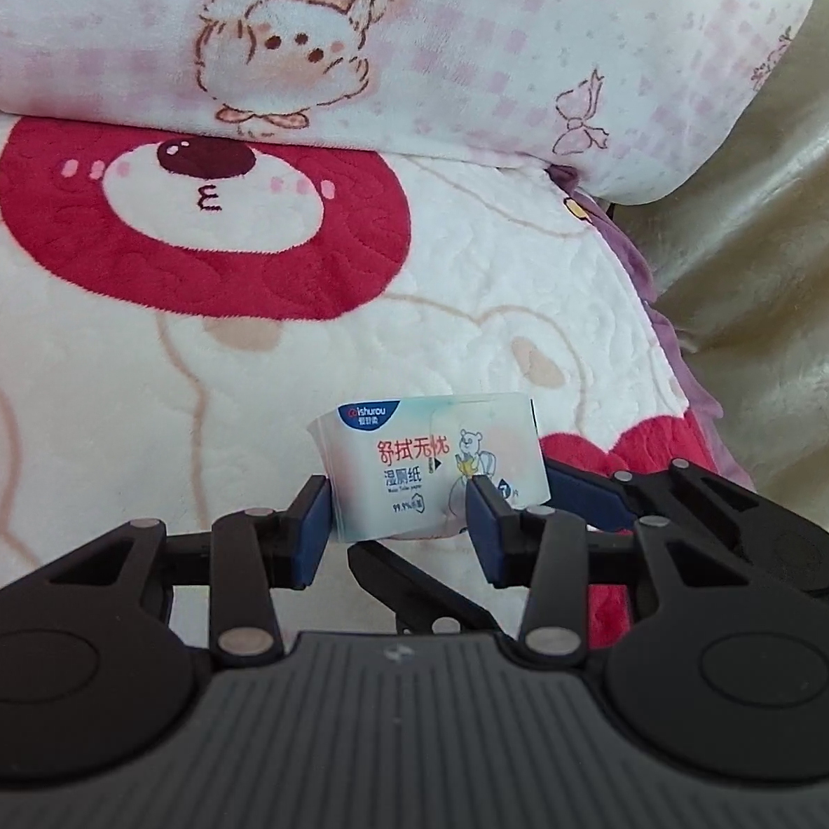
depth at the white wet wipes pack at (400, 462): 15.2 cm.
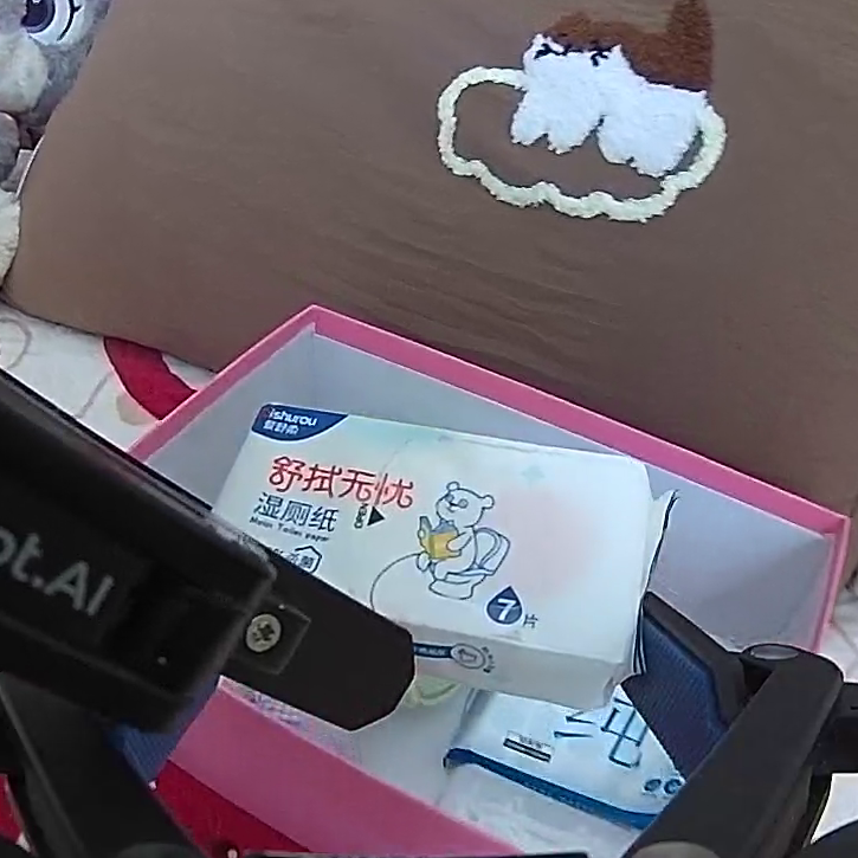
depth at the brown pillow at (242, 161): 51.7 cm.
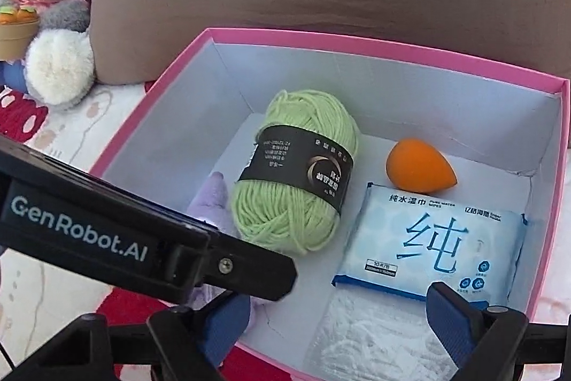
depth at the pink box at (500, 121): 26.0 cm.
